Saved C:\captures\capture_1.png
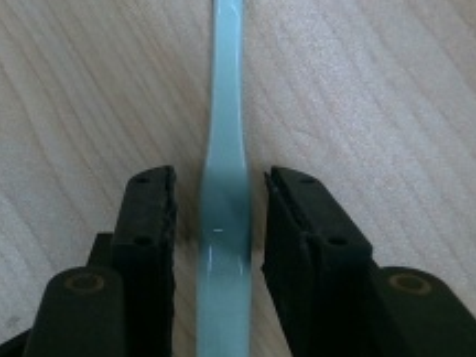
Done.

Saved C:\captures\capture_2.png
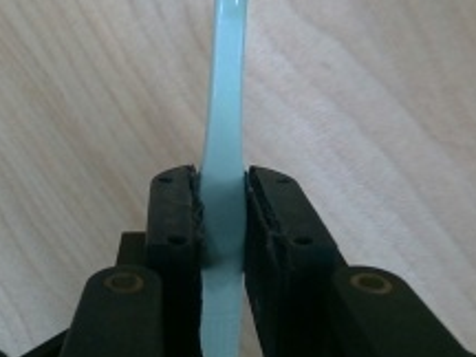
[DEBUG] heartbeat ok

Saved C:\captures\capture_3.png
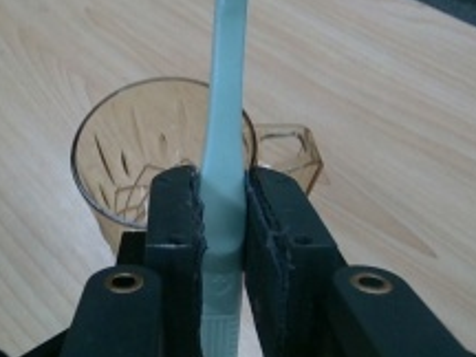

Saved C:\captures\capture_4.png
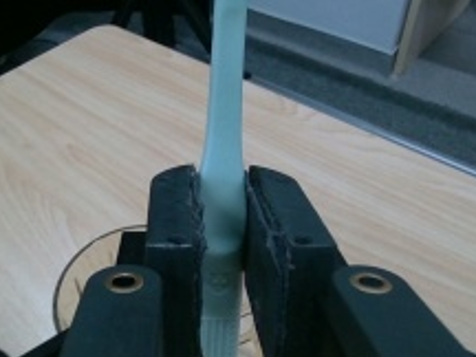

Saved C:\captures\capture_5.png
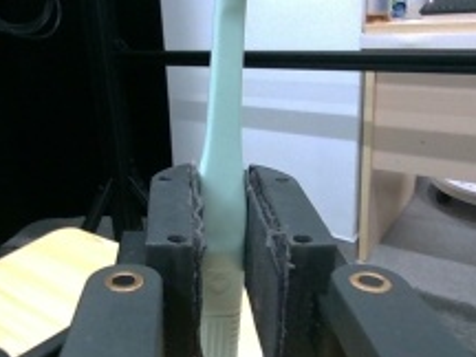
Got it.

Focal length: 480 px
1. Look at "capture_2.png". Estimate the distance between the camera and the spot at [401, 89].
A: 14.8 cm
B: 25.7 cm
A
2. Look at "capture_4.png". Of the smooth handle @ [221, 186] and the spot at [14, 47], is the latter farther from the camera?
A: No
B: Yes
B
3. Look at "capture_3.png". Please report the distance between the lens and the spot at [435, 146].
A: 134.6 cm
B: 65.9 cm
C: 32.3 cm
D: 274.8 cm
C
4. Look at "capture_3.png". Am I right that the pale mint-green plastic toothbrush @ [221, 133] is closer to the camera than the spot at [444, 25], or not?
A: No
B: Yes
B
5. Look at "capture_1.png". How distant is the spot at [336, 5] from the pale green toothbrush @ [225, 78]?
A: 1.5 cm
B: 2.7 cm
B
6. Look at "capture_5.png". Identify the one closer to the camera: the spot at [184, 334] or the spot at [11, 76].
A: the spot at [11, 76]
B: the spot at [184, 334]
B
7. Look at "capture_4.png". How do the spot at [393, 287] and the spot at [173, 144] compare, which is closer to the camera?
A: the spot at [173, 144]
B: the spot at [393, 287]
B
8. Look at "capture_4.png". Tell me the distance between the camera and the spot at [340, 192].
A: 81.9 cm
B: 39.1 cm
B
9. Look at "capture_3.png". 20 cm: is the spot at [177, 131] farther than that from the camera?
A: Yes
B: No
A
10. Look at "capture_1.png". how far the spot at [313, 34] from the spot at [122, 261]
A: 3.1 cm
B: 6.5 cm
B
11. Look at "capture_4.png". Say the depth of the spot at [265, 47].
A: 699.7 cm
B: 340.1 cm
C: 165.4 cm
C
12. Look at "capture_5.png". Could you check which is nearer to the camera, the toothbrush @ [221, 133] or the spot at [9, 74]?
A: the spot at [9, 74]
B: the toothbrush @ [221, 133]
B
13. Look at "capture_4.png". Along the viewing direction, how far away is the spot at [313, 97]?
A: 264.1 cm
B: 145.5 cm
B
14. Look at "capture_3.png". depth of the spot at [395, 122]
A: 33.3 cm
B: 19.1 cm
A
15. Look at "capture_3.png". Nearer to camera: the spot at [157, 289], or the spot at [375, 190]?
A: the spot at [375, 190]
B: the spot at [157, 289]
B
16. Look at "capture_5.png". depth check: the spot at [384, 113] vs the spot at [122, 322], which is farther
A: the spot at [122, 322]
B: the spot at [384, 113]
B
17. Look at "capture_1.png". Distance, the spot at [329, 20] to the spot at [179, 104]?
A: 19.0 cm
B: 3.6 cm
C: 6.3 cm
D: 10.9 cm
B
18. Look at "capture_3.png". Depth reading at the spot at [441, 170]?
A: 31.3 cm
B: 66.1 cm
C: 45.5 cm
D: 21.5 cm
A
